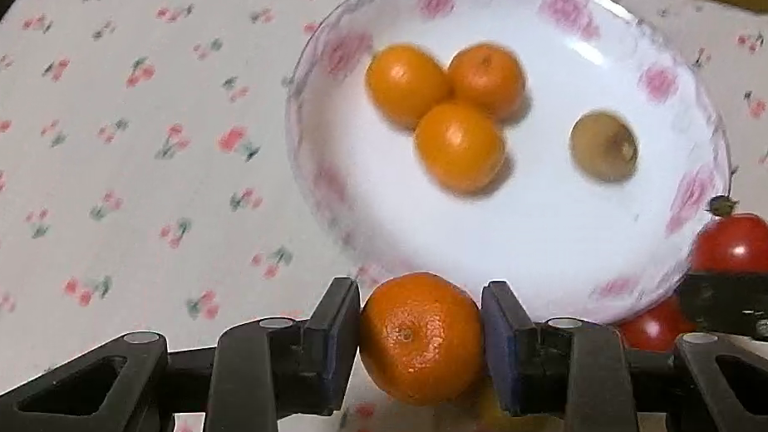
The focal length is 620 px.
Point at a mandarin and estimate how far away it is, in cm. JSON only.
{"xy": [423, 338], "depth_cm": 14.0}
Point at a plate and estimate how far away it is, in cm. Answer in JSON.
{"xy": [602, 291], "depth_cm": 22.0}
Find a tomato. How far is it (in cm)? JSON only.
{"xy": [736, 245], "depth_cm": 16.9}
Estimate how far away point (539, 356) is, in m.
0.108
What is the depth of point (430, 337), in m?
0.140
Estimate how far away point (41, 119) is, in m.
0.254
